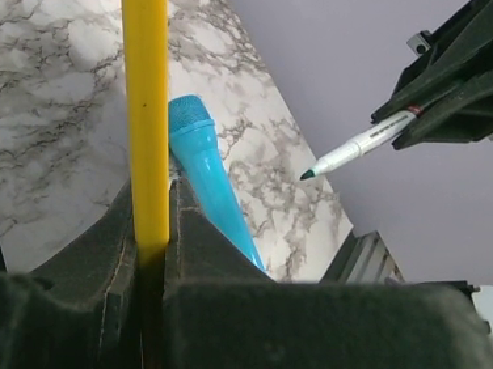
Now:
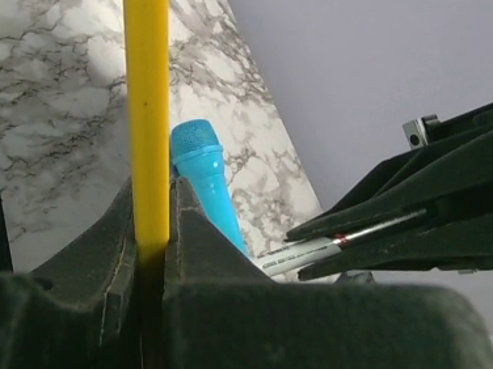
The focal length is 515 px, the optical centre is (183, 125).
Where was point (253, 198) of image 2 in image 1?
[252, 169]
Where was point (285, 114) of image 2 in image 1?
[280, 82]
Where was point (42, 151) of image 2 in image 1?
[28, 141]
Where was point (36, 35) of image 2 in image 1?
[13, 25]
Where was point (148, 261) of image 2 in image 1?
on the gripper
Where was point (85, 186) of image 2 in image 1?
[76, 172]
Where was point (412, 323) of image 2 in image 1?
on the gripper
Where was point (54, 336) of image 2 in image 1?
on the gripper
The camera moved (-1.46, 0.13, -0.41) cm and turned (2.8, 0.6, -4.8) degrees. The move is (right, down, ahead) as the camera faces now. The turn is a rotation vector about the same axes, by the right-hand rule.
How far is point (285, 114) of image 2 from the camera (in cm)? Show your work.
Match in image 1: (280, 82)
Lens distortion: small
With the camera's turn undone = (280, 82) rotated by (-2.8, -0.6, 4.8) degrees = (276, 115)
Shift in x = 276 - 285 = -9 px, too small to triangulate
Estimated depth ≈ 84.8 cm
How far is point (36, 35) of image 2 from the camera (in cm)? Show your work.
Match in image 1: (13, 25)
Lens distortion: small
With the camera's turn undone = (13, 25) rotated by (-2.8, -0.6, 4.8) degrees = (16, 37)
Shift in x = 16 - 36 = -20 px
Pixels from centre = 16 - 183 = -167 px
Depth = (focal length · move right - pixels from centre · move ahead) / shift = (515 · (-1.46) - (-167) · (-0.41)) / (-20) = (-751.9 - 68.47) / (-20) = -820.37 / (-20) = 41.0 cm
